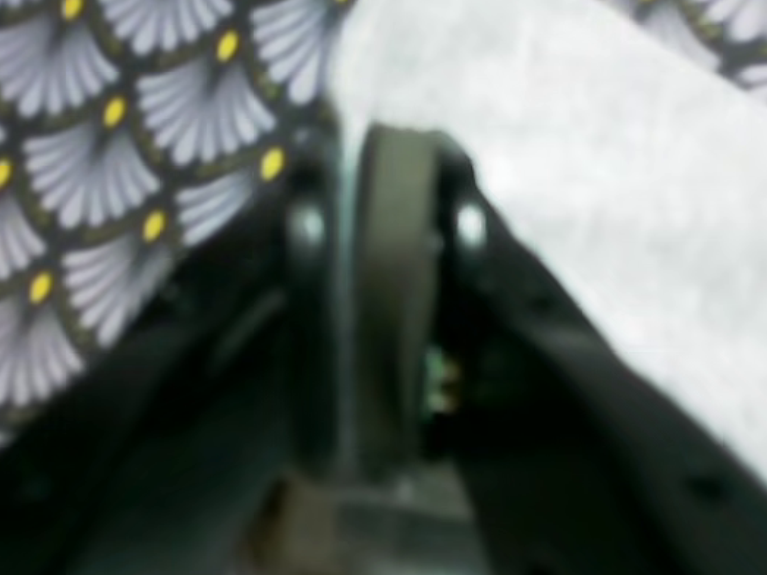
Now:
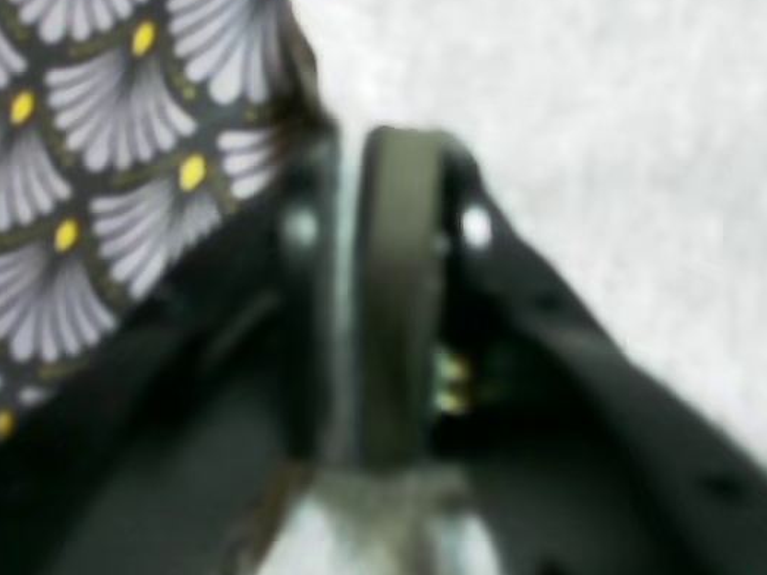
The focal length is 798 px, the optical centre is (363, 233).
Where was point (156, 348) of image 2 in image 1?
on the gripper
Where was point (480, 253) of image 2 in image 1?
on the gripper
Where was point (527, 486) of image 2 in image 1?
on the gripper
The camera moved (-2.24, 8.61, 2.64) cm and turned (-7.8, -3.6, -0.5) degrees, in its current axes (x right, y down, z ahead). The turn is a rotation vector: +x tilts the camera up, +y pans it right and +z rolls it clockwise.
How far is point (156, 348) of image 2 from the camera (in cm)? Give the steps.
Same point in image 1: it moves with the camera, so can't triangulate
Depth by eye ≈ 7.6 cm
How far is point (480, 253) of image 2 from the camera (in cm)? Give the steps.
Same point in image 1: it moves with the camera, so can't triangulate
Depth by eye ≈ 9.2 cm
